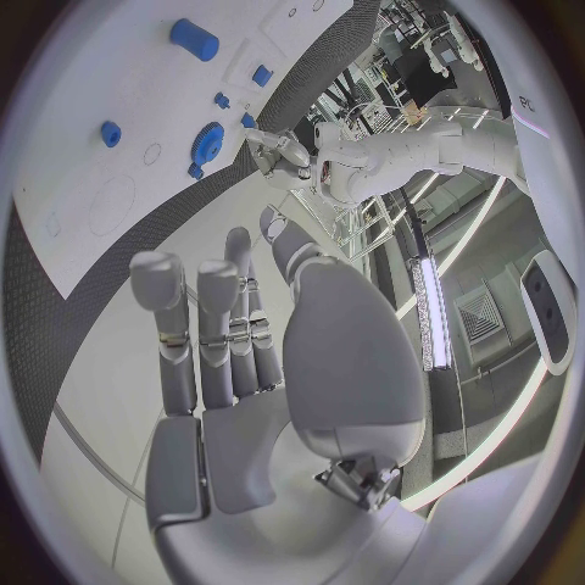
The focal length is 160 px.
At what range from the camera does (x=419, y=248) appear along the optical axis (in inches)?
22.60

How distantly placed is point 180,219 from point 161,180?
18.5 centimetres

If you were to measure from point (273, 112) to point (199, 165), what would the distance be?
0.846 feet

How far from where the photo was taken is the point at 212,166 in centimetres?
28.9

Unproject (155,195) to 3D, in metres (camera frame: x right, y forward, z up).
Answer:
(-0.196, 0.183, 0.116)

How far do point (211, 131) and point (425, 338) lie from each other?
796 mm

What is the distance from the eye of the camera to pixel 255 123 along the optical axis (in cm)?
25.7

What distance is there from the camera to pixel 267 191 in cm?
124.0

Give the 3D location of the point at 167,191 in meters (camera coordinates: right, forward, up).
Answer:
(-0.193, 0.207, 0.131)

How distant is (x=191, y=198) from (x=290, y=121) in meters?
0.430

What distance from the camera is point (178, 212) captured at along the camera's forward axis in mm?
305

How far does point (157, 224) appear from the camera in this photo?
0.819 ft

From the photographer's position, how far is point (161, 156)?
14.3 cm

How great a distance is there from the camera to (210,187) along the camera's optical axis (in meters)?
0.371

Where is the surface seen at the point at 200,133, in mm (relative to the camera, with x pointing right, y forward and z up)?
(-125, 177, 185)

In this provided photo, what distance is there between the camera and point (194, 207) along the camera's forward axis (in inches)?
14.53
